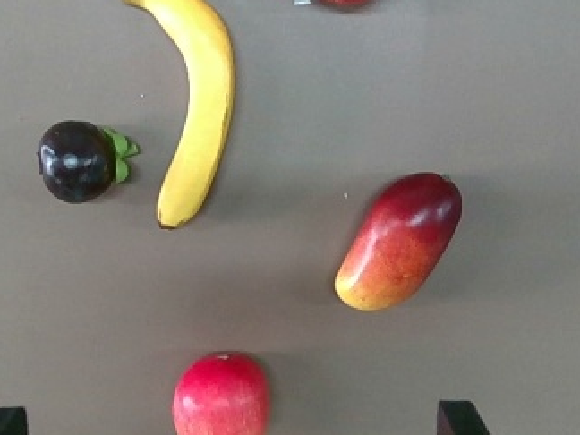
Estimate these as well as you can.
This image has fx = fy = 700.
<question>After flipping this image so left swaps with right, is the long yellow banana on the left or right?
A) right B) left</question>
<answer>A)</answer>
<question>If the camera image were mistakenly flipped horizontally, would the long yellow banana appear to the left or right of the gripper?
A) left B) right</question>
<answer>B)</answer>
